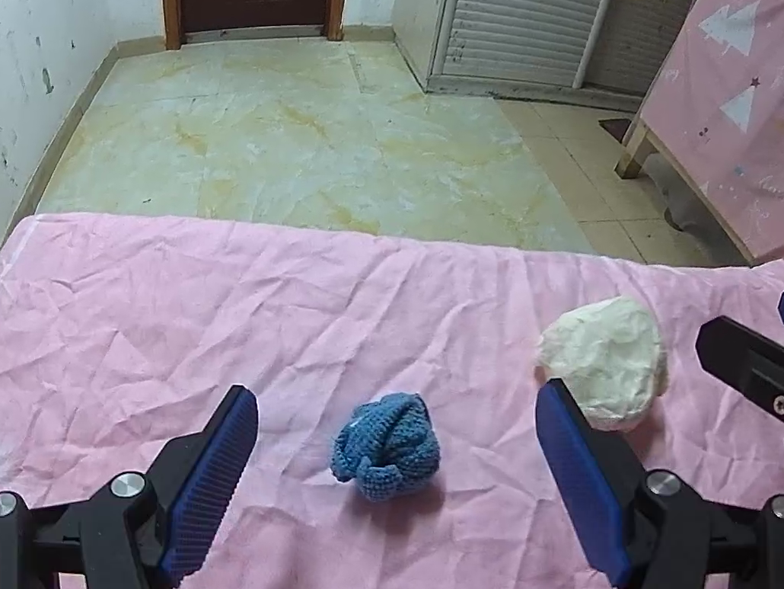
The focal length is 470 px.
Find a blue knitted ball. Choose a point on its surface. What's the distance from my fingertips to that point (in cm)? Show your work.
Where the fingertips would meet: at (392, 395), depth ≈ 13.1 cm
Blue knitted ball: at (387, 452), depth ≈ 13.5 cm
Ahead = object depth − fingertip depth = 13.5 − 13.1 = 0.4 cm
Right of the fingertips ≈ -0.1 cm
Down from the fingertips ≈ 2.0 cm
Straight-line distance = √(ahead² + right² + down²) = √(0.4² + (-0.1)² + 2.0²) = 2.0 cm
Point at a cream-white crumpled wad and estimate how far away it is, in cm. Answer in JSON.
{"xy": [608, 360], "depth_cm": 16.0}
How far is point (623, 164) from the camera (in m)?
1.670
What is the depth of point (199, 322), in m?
0.179
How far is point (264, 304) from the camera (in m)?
0.189
